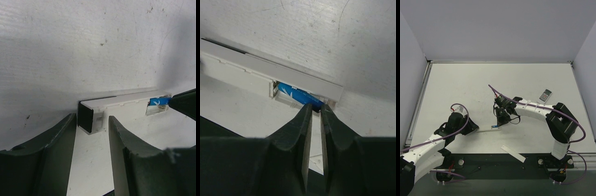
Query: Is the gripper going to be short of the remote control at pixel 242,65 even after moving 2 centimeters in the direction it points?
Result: yes
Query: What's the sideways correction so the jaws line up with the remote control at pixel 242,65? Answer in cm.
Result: left: 6.5
